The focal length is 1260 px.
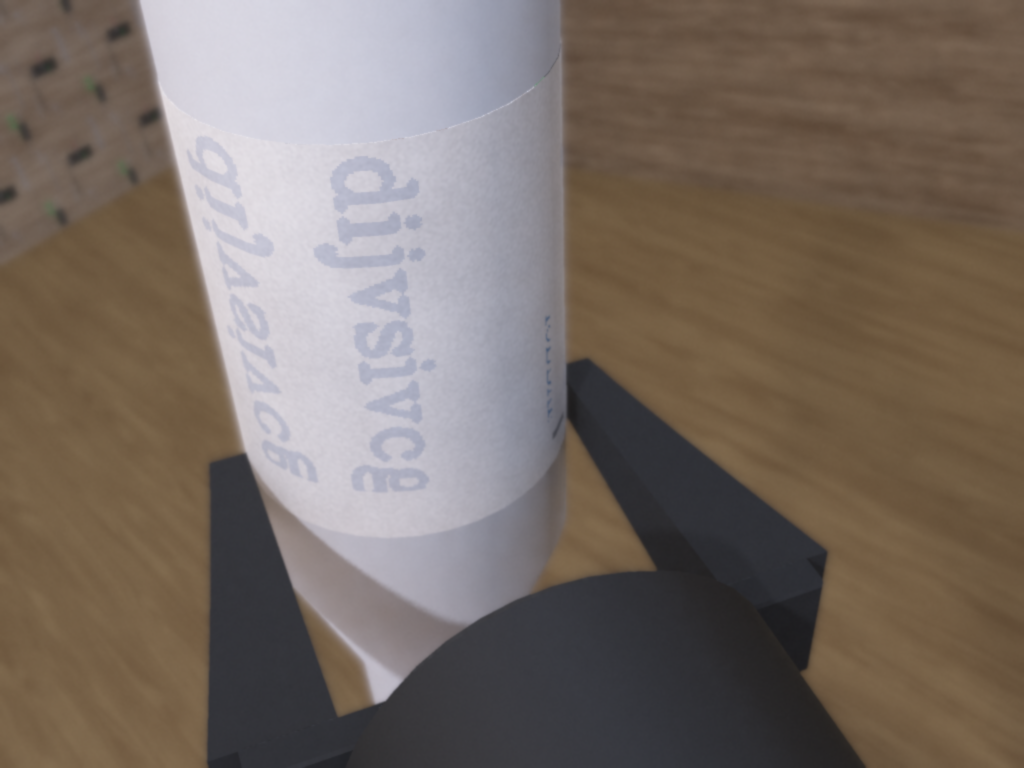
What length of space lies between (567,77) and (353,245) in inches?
101.33

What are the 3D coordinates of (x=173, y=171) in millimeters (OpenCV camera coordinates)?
(-871, -547, 3251)

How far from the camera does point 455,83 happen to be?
0.165 m

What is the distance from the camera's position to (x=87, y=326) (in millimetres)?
2621

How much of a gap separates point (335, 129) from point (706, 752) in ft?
0.295

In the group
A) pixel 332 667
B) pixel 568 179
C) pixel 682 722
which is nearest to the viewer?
pixel 682 722

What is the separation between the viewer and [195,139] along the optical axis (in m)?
0.176

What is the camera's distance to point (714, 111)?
2.488 m

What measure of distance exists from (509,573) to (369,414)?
0.050 m

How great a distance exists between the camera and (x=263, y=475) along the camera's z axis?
0.220 meters

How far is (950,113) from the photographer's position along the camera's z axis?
2.189m

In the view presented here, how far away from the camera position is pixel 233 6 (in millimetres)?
156

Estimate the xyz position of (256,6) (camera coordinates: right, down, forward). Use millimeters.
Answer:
(-31, -46, 155)

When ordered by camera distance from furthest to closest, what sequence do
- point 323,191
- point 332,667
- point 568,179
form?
point 568,179
point 332,667
point 323,191

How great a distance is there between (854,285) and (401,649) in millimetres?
2058

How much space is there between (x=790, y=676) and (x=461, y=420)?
2.61 inches

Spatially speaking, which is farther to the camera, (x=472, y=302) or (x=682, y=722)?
(x=472, y=302)

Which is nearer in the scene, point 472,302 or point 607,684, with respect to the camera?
point 607,684

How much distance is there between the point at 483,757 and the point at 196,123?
3.64 inches

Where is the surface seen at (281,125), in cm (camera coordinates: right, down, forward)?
(-3.0, -3.4, 16.5)

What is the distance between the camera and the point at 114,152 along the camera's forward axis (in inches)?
123.75

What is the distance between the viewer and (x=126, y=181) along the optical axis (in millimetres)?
3188

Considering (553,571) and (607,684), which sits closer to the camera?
(607,684)
